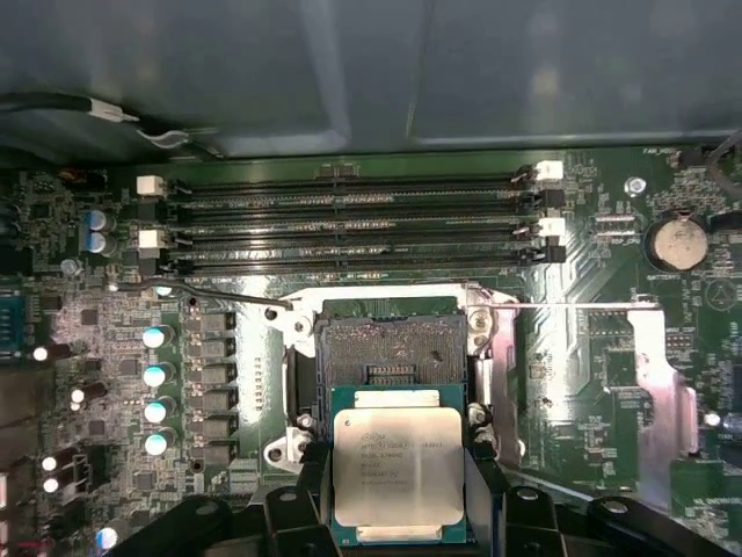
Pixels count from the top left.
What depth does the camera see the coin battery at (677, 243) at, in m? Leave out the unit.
0.175
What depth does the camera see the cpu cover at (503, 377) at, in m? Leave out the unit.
0.172
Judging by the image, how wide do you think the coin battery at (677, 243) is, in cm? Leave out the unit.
2.3
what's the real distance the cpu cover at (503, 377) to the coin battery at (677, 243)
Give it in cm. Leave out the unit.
8.5
